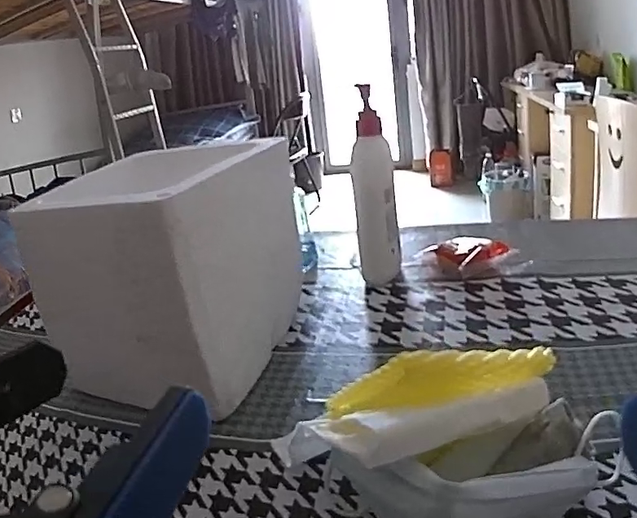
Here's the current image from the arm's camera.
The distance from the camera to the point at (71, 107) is 10.2 ft.
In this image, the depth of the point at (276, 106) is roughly 12.9 ft.
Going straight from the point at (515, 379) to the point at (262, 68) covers 12.9 ft.
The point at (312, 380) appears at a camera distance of 1.2 ft.
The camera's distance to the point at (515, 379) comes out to 0.7 ft.
